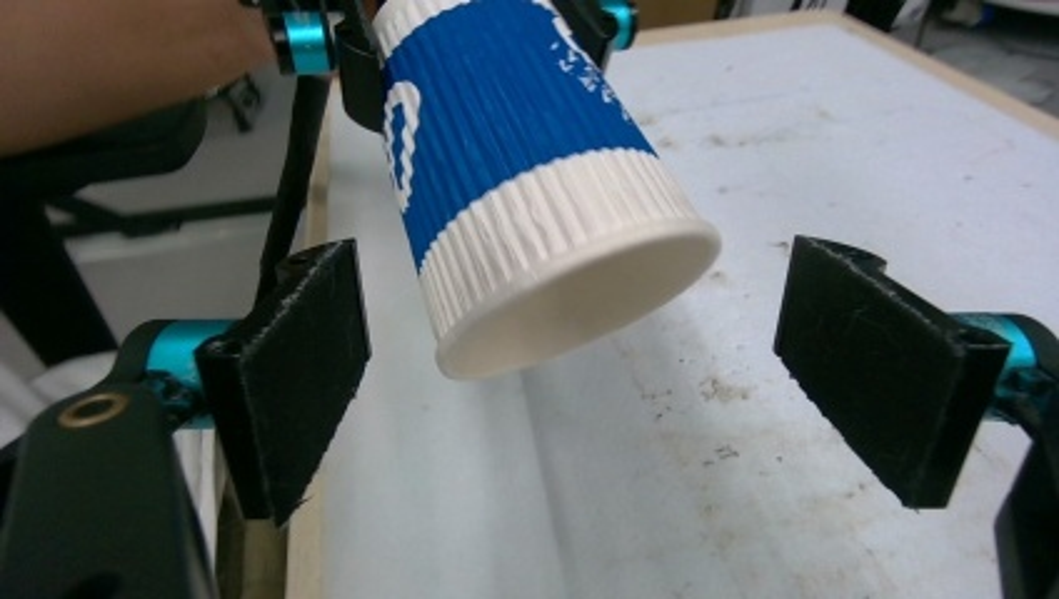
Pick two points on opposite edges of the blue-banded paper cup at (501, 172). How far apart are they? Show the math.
Real size ≈ 5.8 cm
Edges: (397, 198), (642, 138)
Size in the image = √((642 - 397)² + (198 - 138)²) = 252 px
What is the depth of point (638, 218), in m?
0.107
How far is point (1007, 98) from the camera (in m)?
0.431
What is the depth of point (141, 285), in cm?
128.6
